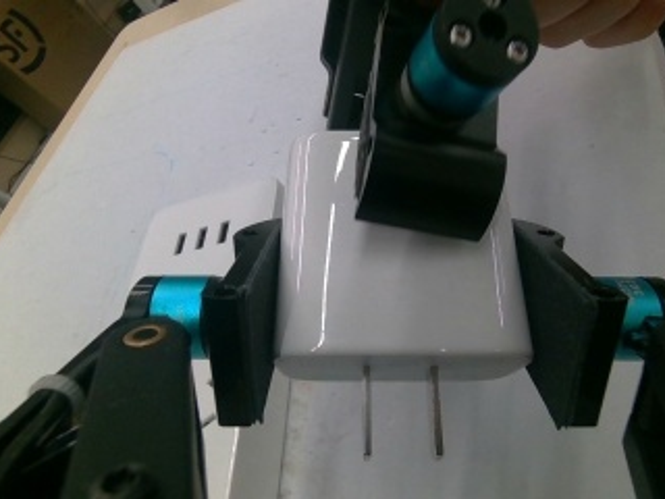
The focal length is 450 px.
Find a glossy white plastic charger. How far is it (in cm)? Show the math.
Position in the image: (404, 302)
Endpoints: (281, 255), (514, 255)
Size in the image = 514 − 281 = 233 px
Physical size ≈ 4.7 cm
Distance from the camera = focal length × physical size ÷ size in the image = 450 × 4.7 ÷ 233 = 9.1 cm
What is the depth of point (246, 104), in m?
0.335
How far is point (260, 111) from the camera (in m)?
0.321
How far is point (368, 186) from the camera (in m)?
0.083
